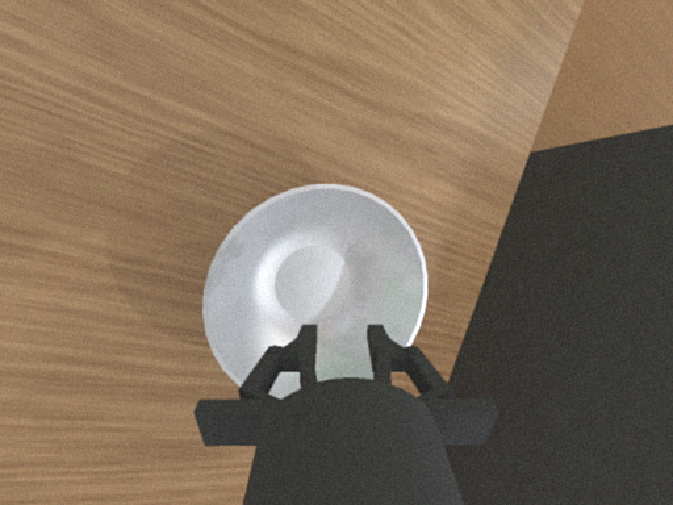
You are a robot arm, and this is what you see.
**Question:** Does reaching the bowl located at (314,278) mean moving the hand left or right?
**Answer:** left

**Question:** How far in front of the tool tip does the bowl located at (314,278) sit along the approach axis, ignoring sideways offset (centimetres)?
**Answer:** 8

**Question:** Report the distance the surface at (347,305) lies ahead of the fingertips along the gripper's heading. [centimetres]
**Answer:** 8

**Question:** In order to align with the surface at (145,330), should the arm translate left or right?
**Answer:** left

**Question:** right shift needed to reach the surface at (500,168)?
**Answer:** yes

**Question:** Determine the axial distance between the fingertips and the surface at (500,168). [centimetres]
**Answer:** 17

